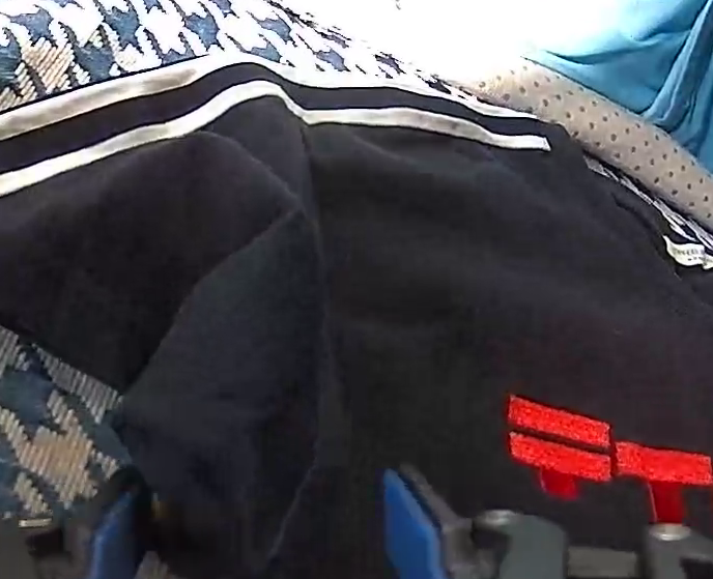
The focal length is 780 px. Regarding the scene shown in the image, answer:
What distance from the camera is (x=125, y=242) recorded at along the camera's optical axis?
17.1 centimetres

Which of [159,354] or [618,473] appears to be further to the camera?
[618,473]

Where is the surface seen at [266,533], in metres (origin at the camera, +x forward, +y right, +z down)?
(0.126, -0.015, 0.041)

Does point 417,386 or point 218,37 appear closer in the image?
point 417,386

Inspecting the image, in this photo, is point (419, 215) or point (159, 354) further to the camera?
point (419, 215)

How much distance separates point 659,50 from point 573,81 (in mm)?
49

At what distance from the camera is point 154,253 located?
6.76 inches

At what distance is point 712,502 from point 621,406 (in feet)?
0.166

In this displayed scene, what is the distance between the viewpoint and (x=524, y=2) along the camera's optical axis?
1.100 ft

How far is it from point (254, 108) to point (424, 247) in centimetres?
6.7

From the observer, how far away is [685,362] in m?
0.272

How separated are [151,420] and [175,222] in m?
0.059

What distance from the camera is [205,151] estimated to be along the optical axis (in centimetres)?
17.7

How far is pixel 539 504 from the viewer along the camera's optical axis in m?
0.207

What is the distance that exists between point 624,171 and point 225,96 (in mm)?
211

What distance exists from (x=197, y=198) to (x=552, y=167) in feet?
0.562

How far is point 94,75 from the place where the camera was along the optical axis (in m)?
0.222

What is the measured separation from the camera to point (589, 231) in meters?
0.284

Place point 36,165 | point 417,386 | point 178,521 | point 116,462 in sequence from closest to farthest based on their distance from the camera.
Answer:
point 178,521 < point 116,462 < point 36,165 < point 417,386

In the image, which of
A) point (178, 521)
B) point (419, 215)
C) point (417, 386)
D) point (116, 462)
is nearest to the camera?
point (178, 521)

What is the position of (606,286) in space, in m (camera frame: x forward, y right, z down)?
(0.272, 0.092, -0.001)

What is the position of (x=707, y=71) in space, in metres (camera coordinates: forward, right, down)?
(0.355, 0.181, -0.110)

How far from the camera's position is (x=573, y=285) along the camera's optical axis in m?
0.263
